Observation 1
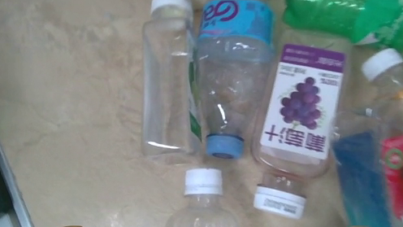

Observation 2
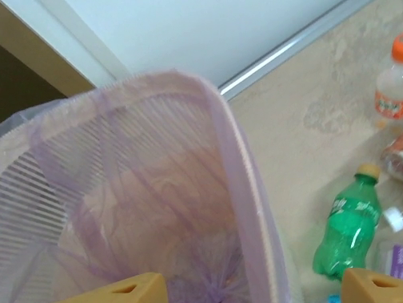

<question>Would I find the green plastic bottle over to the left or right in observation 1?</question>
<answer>right</answer>
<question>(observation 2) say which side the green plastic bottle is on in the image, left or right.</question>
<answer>right</answer>
